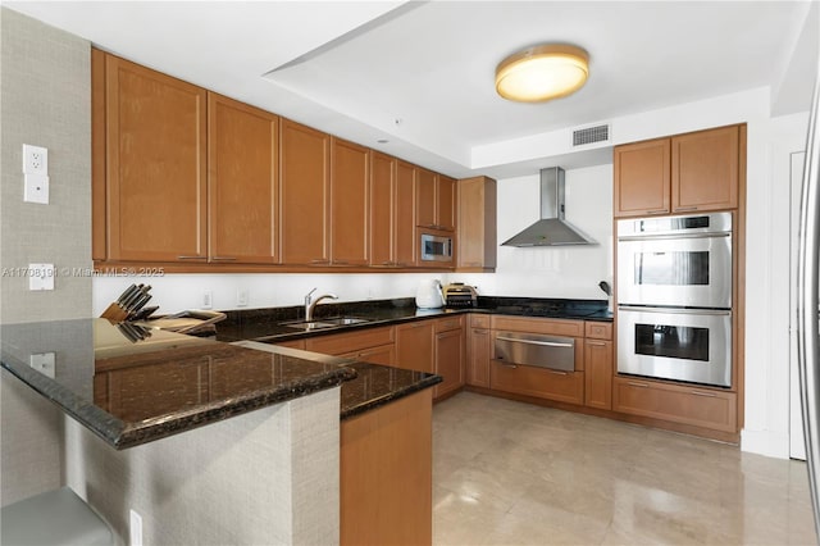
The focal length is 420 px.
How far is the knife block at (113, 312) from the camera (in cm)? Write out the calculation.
Opposite edges: (117, 302), (103, 318)
Actual size ≈ 10.3 cm
Size in the image = √((117 − 103)² + (318 − 302)²) = 21 px
Distance = focal length × actual size / size in the image = 420 × 10.3 / 21 = 206.0 cm
